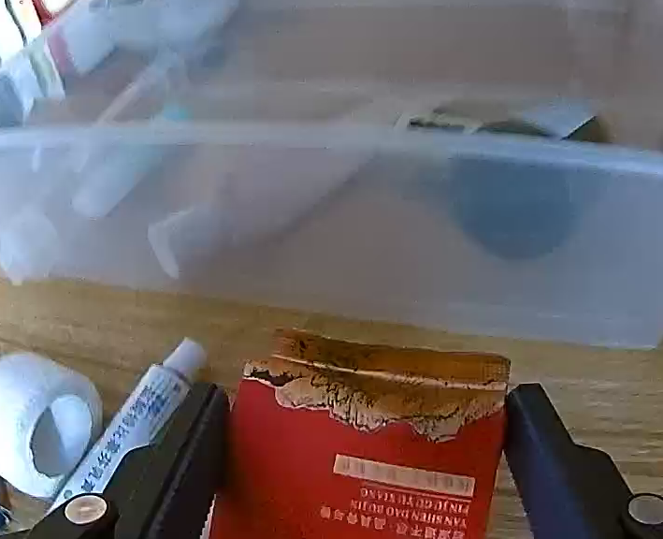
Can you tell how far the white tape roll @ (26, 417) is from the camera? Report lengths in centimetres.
13.4 cm.
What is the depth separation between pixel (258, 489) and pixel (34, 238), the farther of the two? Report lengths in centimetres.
Roughly 9.5 cm farther from the camera.
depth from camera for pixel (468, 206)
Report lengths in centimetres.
13.4 cm, roughly.
